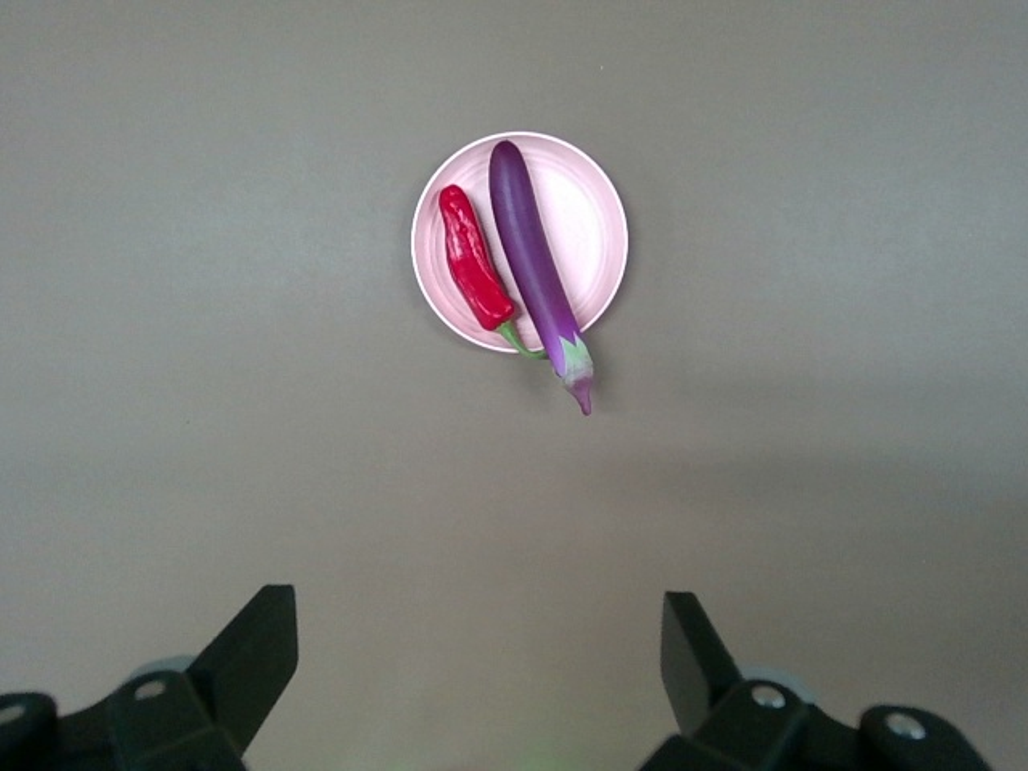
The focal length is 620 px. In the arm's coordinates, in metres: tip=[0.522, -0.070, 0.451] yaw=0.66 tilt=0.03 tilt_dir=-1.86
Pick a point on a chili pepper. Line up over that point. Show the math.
Chili pepper: at (473, 272)
Going straight down, the gripper lands at: (520, 406)
Offset right in the image ≈ -0.039 m
Offset up in the image ≈ 0.129 m
Image right, in the arm's axes = (cos(yaw), sin(yaw)) = (cos(0.66), sin(0.66)) = (0.790, 0.613)
Image up, in the arm's axes = (-sin(yaw), cos(yaw)) = (-0.613, 0.790)
Move = offset right × image right + offset up × image up = -0.039 × (0.790, 0.613) + 0.129 × (-0.613, 0.790) = (-0.110, 0.078) m
Goal = tip + move = (0.522, -0.070) + (-0.110, 0.078) = (0.412, 0.008) m
Distance to move = √((-0.110)² + 0.078²) = 0.135 m
Lined up to begin with (within 0.02 m)? 0.135 ≥ 0.02, so no
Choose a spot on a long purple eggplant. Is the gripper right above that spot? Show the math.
Long purple eggplant: at (516, 209)
Going straight down, the gripper lands at: (520, 406)
Offset right in the image ≈ 0.002 m
Offset up in the image ≈ 0.182 m
Image right, in the arm's axes = (cos(yaw), sin(yaw)) = (cos(0.66), sin(0.66)) = (0.790, 0.613)
Image up, in the arm's axes = (-sin(yaw), cos(yaw)) = (-0.613, 0.790)
Move = offset right × image right + offset up × image up = 0.002 × (0.790, 0.613) + 0.182 × (-0.613, 0.790) = (-0.110, 0.145) m
Goal = tip + move = (0.522, -0.070) + (-0.110, 0.145) = (0.412, 0.075) m
Distance to move = √((-0.110)² + 0.145²) = 0.182 m
Lined up (within 0.02 m)? 0.182 ≥ 0.02, so no
